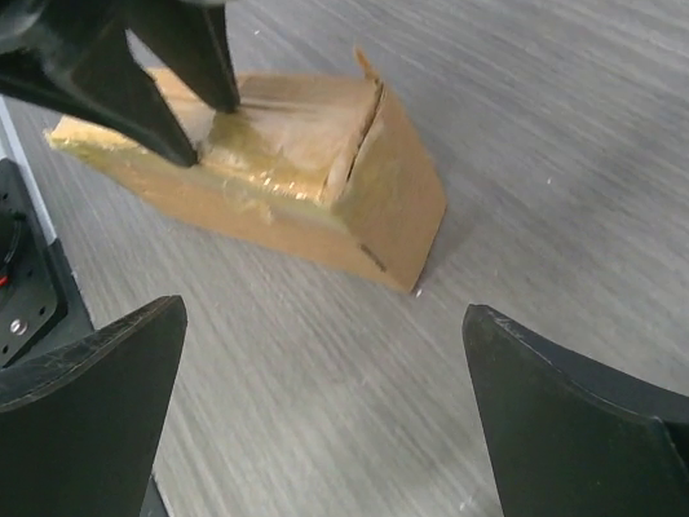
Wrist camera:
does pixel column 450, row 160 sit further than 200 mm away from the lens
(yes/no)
Yes.
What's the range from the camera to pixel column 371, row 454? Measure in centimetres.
22.4 cm.
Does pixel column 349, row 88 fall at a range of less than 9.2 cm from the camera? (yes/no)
No.
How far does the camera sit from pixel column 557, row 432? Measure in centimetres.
9.1 cm.
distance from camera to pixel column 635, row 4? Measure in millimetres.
244 mm.
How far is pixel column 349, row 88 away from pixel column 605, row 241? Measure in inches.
4.9 in.
